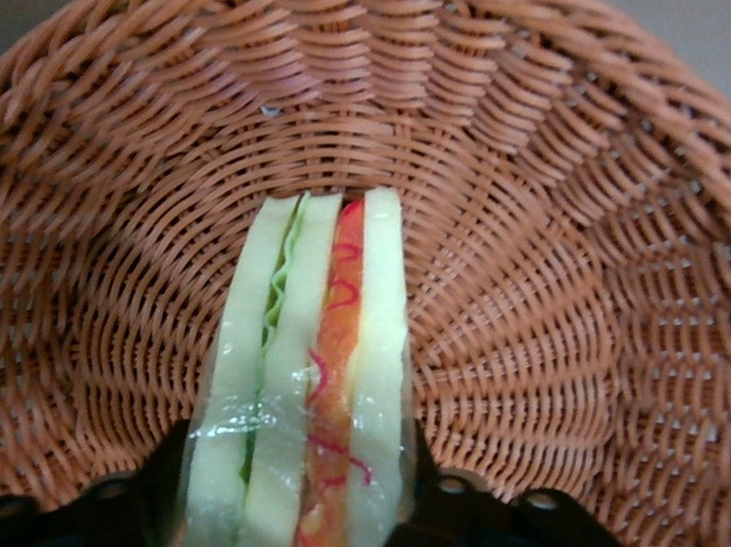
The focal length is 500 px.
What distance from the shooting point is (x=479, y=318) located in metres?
0.18

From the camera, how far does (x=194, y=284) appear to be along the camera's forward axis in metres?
0.19

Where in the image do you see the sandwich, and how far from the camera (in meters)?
(308, 395), 0.121 meters

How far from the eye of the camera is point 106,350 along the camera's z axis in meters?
0.19

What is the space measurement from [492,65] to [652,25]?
0.262 ft

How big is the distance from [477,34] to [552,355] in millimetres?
114

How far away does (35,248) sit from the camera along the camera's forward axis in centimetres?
16.9

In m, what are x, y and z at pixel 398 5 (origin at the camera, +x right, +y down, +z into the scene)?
(0.009, -0.072, 0.136)

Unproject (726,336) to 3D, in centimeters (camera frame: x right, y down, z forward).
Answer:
(11.1, 1.9, 15.5)

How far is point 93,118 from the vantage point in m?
0.15

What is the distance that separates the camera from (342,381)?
122 millimetres

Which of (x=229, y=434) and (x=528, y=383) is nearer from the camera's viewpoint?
(x=229, y=434)

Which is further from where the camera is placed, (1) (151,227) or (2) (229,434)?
(1) (151,227)

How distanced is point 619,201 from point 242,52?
0.13 metres

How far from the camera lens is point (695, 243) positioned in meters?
0.15

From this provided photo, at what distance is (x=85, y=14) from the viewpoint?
0.13 metres

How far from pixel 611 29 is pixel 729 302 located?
0.09 meters
